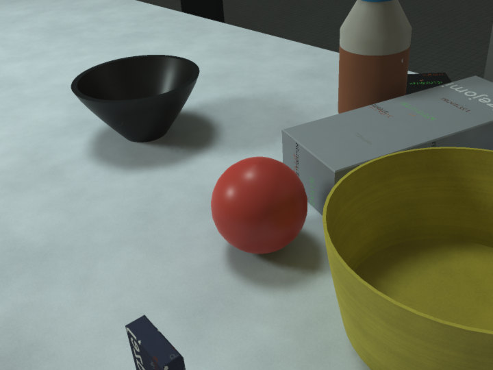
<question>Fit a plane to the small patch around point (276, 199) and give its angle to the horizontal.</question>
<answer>51 degrees</answer>
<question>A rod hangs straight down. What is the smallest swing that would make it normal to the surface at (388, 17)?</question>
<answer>60 degrees</answer>
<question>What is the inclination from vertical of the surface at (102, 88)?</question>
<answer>32 degrees</answer>
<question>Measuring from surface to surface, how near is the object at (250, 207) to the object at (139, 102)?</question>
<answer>11 centimetres</answer>
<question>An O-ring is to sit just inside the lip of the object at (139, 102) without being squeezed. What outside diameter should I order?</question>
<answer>9 centimetres</answer>
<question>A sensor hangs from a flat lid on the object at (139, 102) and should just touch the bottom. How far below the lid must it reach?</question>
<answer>5 centimetres</answer>
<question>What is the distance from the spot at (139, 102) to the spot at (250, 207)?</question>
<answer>16 centimetres</answer>
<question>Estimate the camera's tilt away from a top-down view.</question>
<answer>58 degrees</answer>
